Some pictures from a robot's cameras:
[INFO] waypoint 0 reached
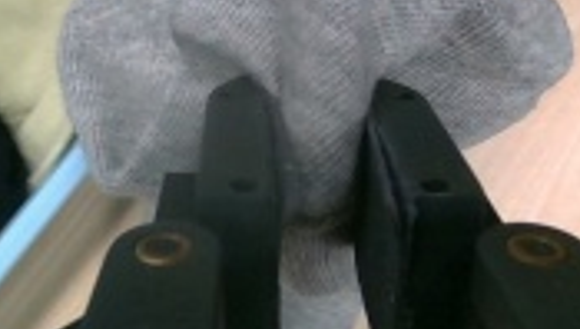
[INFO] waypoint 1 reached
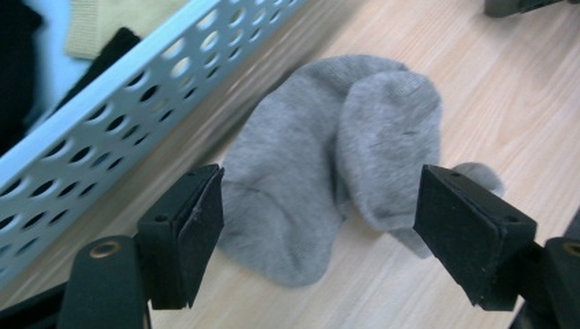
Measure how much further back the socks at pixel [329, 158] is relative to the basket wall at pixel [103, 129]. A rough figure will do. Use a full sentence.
Relative to the basket wall at pixel [103, 129], the socks at pixel [329, 158] are further back by 6 cm.
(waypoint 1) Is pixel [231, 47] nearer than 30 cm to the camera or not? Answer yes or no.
yes
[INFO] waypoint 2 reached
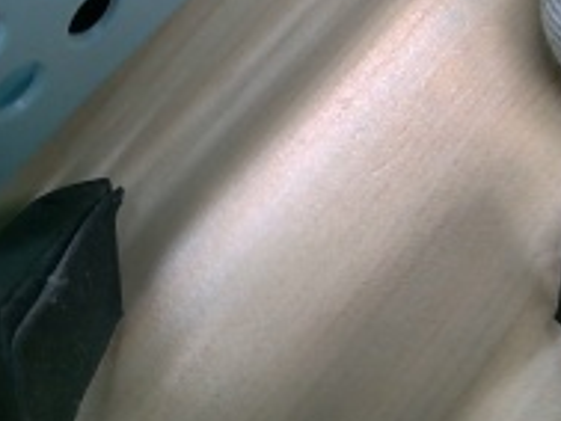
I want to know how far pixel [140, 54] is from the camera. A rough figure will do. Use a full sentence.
Relative to the camera, pixel [140, 54] sits at a depth of 11 cm.
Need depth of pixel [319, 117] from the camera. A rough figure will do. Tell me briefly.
In camera coordinates, pixel [319, 117] has a depth of 11 cm.
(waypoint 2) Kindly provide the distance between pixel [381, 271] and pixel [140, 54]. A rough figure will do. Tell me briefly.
Straight-line distance, pixel [381, 271] to pixel [140, 54]: 6 cm.
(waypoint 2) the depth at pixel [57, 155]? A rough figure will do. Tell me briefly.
Pixel [57, 155] is at a depth of 11 cm.
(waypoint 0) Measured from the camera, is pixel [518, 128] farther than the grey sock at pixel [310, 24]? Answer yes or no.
yes
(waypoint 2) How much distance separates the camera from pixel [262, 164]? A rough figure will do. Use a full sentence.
From where the picture was taken, pixel [262, 164] is about 11 cm away.
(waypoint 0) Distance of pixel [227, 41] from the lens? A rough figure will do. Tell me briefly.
Pixel [227, 41] has a depth from the camera of 10 cm.
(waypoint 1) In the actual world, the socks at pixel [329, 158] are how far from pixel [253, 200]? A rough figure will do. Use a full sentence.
The 3D distance between the socks at pixel [329, 158] and pixel [253, 200] comes to 4 cm.
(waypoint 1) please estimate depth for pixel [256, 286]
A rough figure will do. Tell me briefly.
The scene depth at pixel [256, 286] is 16 cm.
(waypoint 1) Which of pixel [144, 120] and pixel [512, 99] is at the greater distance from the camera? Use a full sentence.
Measured from the camera, the farther of pixel [144, 120] and pixel [512, 99] is pixel [512, 99].
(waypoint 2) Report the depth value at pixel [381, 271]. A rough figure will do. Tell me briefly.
Measured from the camera, pixel [381, 271] is 11 cm away.
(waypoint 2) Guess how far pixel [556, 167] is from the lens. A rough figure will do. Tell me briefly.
Measured from the camera, pixel [556, 167] is 11 cm away.
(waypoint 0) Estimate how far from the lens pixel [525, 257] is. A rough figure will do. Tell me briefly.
The depth of pixel [525, 257] is 7 cm.
